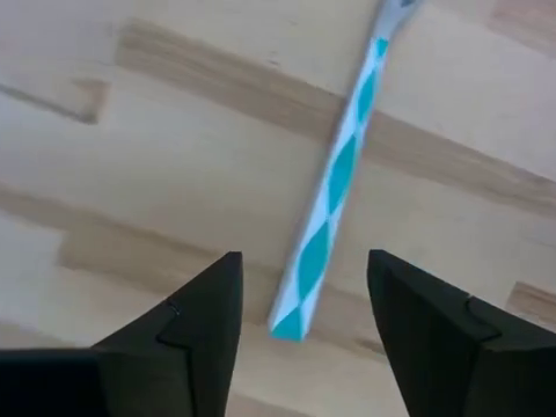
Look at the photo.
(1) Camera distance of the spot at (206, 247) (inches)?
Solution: 6.0 inches
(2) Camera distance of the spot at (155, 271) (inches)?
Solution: 6.0 inches
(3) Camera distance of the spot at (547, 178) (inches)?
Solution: 6.0 inches
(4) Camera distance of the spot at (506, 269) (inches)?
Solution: 6.2 inches
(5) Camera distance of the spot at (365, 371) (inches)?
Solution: 6.4 inches
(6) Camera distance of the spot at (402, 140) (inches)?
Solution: 5.8 inches
